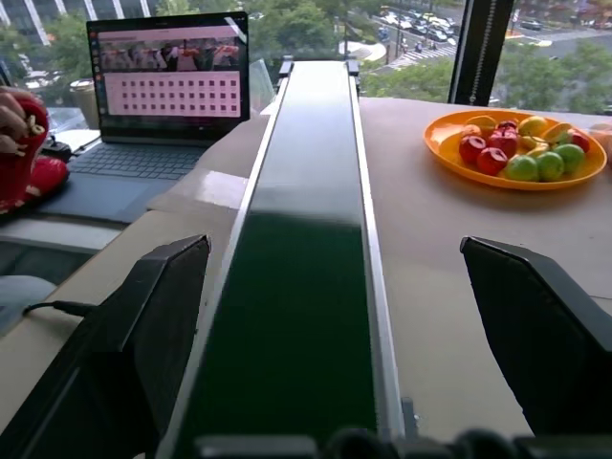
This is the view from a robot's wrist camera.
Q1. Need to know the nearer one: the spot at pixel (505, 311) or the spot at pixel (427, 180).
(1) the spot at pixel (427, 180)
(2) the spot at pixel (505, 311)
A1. 2

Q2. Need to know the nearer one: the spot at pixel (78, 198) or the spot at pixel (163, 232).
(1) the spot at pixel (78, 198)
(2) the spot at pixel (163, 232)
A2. 2

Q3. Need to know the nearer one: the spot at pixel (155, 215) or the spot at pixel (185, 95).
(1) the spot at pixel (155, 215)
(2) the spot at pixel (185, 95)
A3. 1

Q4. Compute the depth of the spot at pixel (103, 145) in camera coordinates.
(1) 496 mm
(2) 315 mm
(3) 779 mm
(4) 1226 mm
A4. 3

